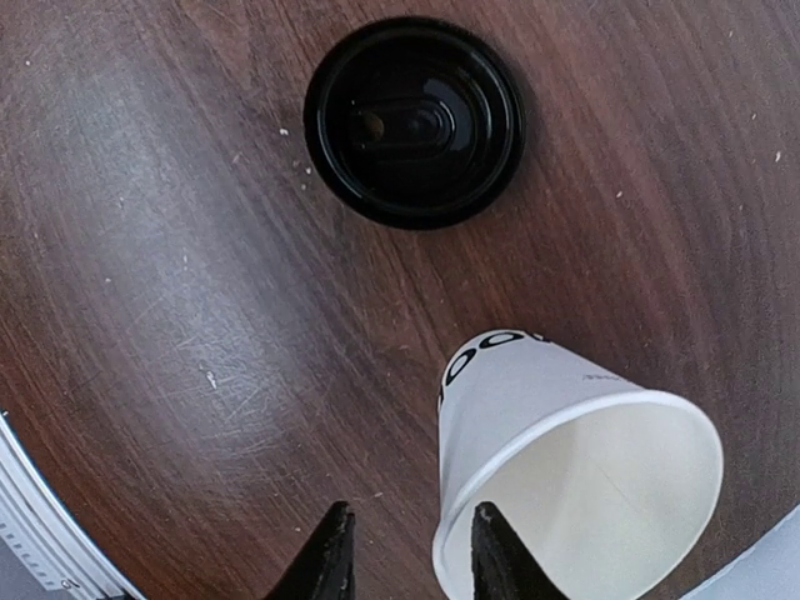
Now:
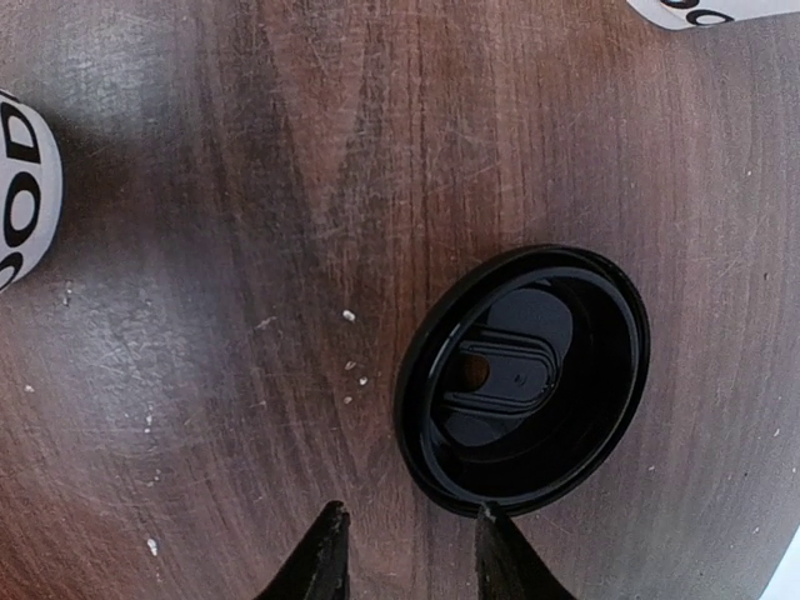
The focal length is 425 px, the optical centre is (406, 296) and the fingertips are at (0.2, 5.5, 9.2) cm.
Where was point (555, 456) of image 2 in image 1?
[473, 168]
